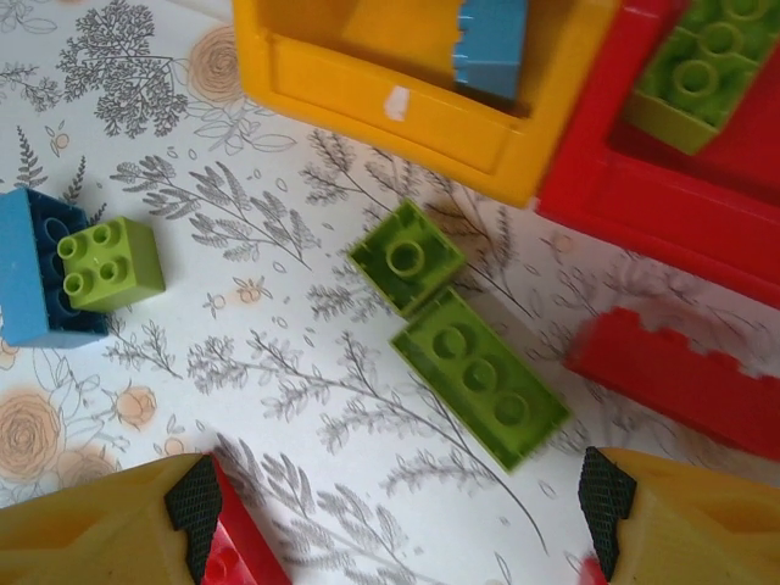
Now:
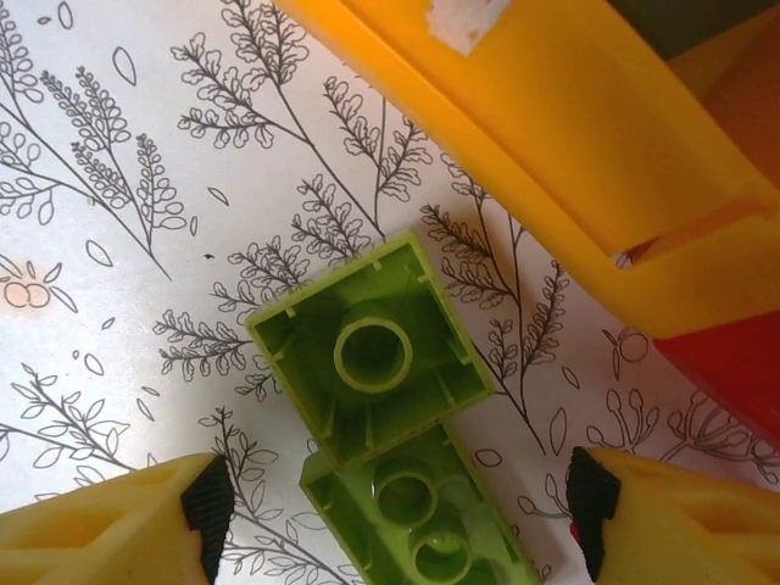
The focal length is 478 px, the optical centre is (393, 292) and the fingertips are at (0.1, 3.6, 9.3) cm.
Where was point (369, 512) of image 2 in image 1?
[430, 355]
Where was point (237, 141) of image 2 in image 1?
[332, 201]
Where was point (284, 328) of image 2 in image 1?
[363, 253]
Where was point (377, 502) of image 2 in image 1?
[431, 346]
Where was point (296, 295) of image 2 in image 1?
[365, 237]
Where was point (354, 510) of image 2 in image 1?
[422, 356]
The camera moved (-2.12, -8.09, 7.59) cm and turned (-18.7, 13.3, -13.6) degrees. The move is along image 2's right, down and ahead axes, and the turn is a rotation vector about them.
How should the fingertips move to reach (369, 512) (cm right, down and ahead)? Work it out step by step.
In image 1: (430, 355)
Lens distortion: small
Without the rotation = (430, 355) rotated by (18.7, -13.3, 13.6) degrees = (321, 192)
Disparity in y = 192 − 512 = -320 px
Pixels from centre = 192 − 292 = -100 px
Depth = (focal length × move down − pixels from centre × move ahead) / disparity = (478 × (-8.09) − (-100) × 7.59) / (-320) = (-3867.02 − (-759)) / (-320) = -3108.02 / (-320) = 9.7 cm
Right of the camera = (x − centre x) × depth / focal length = (369 − 393) × 9.7 / 478 = -0.5 cm
Down from the camera = (y − centre y) × depth / focal length = (512 − 292) × 9.7 / 478 = 4.5 cm
Offset = (right, down, depth) − fingertips = (-0.5, 4.5, 9.7) − (0.1, 3.6, 9.3) = (-0.6, 0.9, 0.4) cm
Between the fingers? maybe
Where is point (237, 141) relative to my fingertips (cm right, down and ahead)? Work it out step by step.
In image 1: (332, 201)
Lens distortion: small
Without the rotation = (332, 201) rotated by (18.7, -13.3, 13.6) degrees = (246, -19)
Disparity in y = -19 − 141 = -160 px
Pixels from centre = -19 − 292 = -311 px
Depth = (focal length × move down − pixels from centre × move ahead) / disparity = (478 × (-8.09) − (-311) × 7.59) / (-160) = (-3867.02 − (-2360.49)) / (-160) = -1506.53 / (-160) = 9.4 cm
Right of the camera = (x − centre x) × depth / focal length = (237 − 393) × 9.4 / 478 = -3.1 cm
Down from the camera = (y − centre y) × depth / focal length = (141 − 292) × 9.4 / 478 = -3.0 cm
Offset = (right, down, depth) − fingertips = (-3.1, -3.0, 9.4) − (0.1, 3.6, 9.3) = (-3.2, -6.6, 0.1) cm
Between the fingers? no
